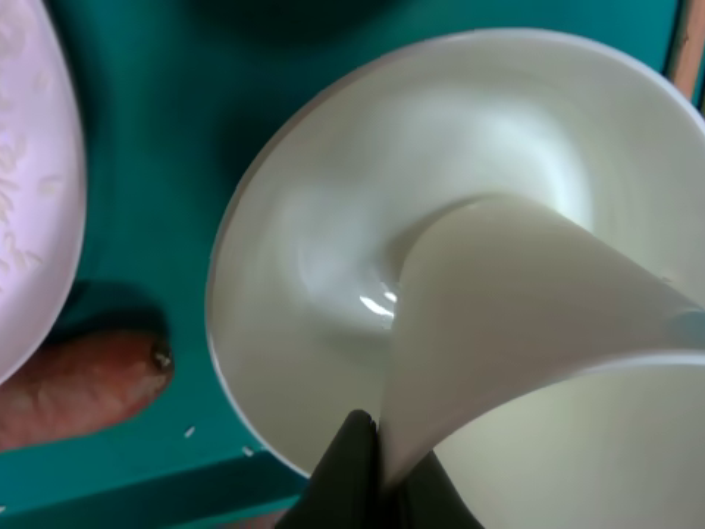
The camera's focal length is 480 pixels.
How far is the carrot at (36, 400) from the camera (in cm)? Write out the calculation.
True span ≈ 2.4 cm
Opposite edges: (26, 361), (48, 441)
Apparent span = √((48 - 26)² + (441 - 361)²) = 83 px
Distance from the camera = focal length · true span / apparent span = 480 · 2.4 / 83 = 13.9 cm
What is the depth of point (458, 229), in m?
0.125
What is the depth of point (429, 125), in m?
0.120
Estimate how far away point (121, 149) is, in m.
0.127
